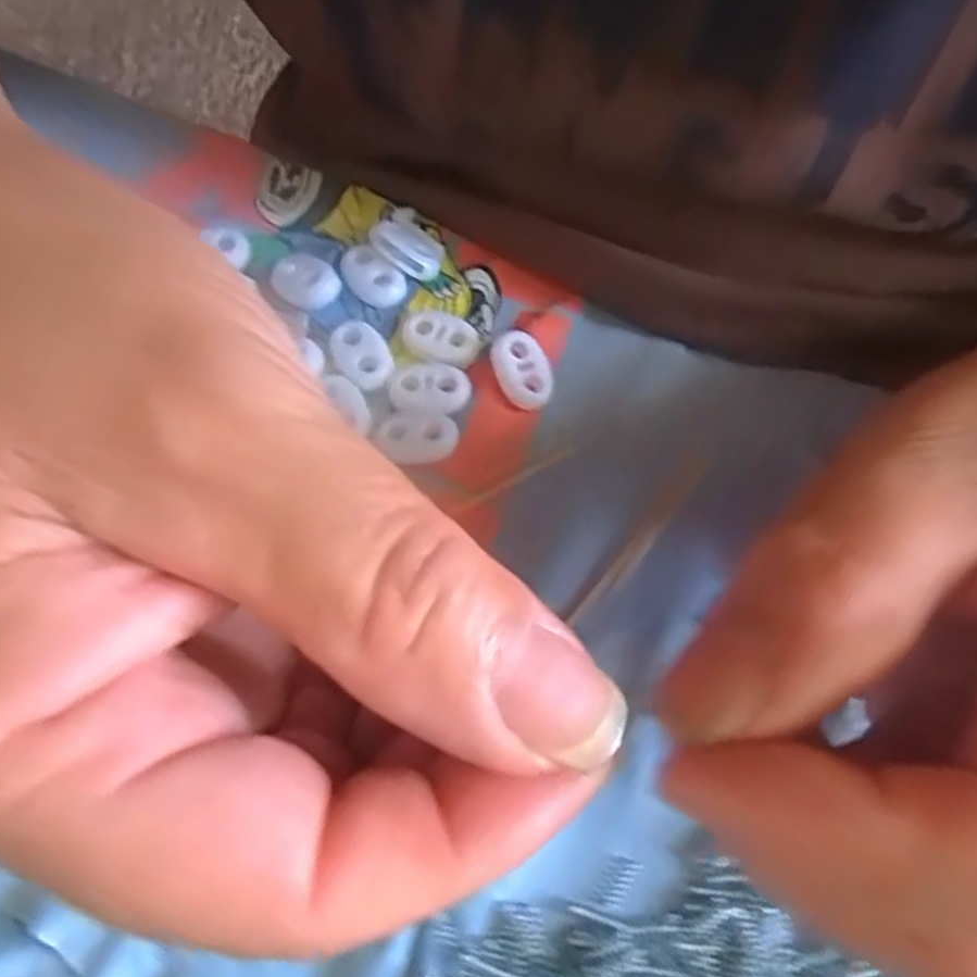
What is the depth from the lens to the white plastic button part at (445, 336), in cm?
20.7
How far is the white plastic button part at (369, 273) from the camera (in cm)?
21.2
